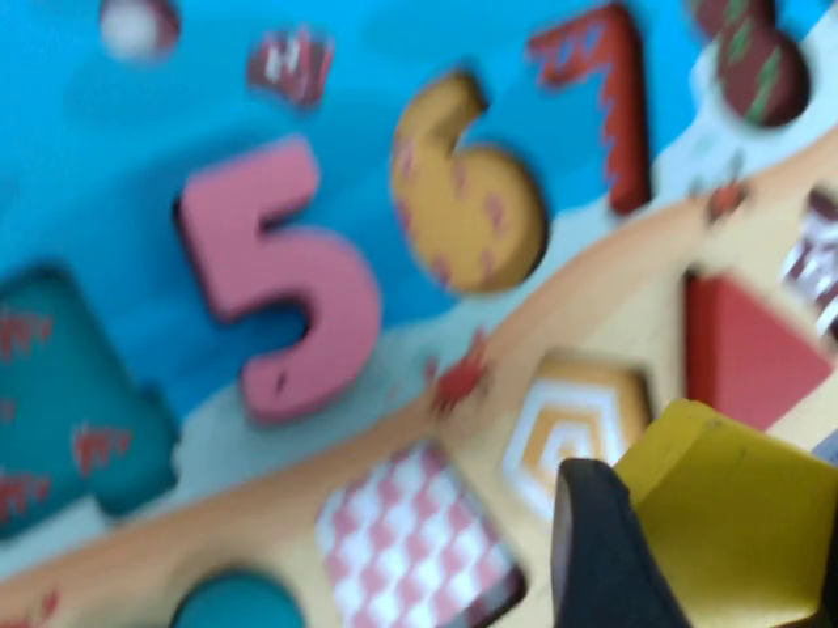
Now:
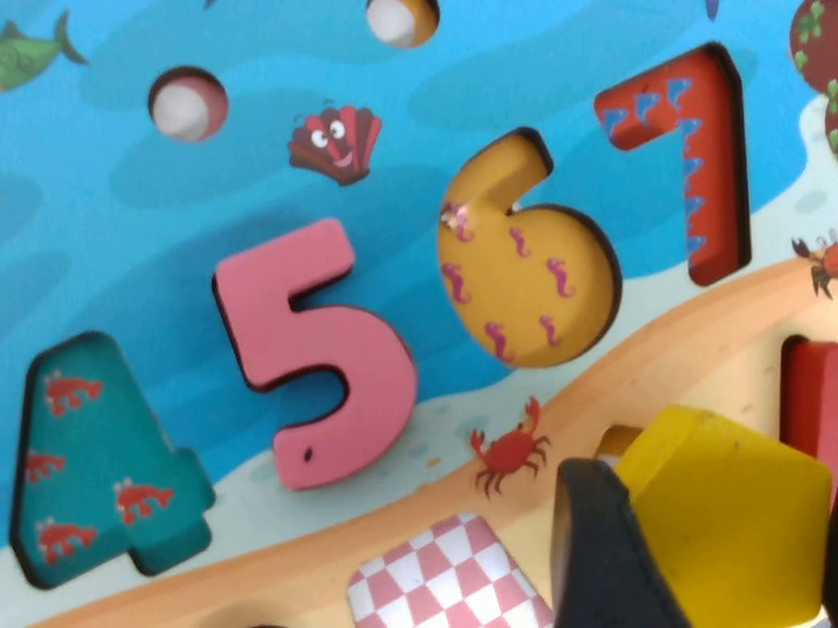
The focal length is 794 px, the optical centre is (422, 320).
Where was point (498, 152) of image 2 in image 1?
[441, 89]
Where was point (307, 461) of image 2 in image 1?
[278, 392]
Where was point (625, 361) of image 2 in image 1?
[558, 289]
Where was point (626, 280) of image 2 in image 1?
[554, 215]
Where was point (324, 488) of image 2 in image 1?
[291, 420]
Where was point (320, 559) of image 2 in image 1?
[289, 490]
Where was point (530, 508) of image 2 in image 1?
[482, 428]
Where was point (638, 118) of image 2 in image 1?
[561, 61]
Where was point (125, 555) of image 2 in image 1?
[88, 502]
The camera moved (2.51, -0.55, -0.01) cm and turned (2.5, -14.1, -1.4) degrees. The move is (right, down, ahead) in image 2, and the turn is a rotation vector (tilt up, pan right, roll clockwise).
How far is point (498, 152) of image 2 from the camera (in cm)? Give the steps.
In image 1: (441, 89)
Lens distortion: small
With the camera's turn undone = (441, 89) rotated by (-2.5, 14.1, 1.4) degrees = (646, 121)
Shift in x = 646 - 498 = 148 px
Pixels from centre = 646 - 422 = 224 px
Depth = (focal length · move right - pixels from centre · move ahead) / shift = (794 · 2.51 - 224 · (-0.01)) / 148 = (1992.94 - (-2.24)) / 148 = 1995.18 / 148 = 13.5 cm
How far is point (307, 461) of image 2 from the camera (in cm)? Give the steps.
In image 1: (278, 392)
Lens distortion: small
With the camera's turn undone = (278, 392) rotated by (-2.5, 14.1, 1.4) degrees = (473, 425)
Shift in x = 473 - 307 = 166 px
Pixels from centre = 473 - 422 = 51 px
Depth = (focal length · move right - pixels from centre · move ahead) / shift = (794 · 2.51 - 51 · (-0.01)) / 166 = (1992.94 - (-0.51)) / 166 = 1993.45 / 166 = 12.0 cm
